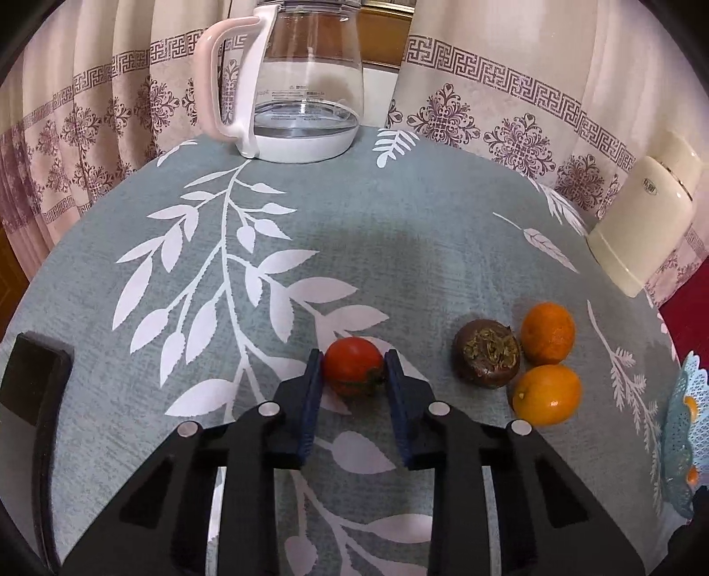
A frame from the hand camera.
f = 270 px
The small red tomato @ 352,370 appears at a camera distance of 11 centimeters.
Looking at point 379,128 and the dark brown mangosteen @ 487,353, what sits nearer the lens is the dark brown mangosteen @ 487,353.
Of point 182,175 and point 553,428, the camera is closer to point 553,428.
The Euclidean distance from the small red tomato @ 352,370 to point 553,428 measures 13 centimeters.
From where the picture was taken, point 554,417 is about 10 centimeters away.
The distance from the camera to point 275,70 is 19 centimeters.
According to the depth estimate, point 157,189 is 19 centimeters from the camera.
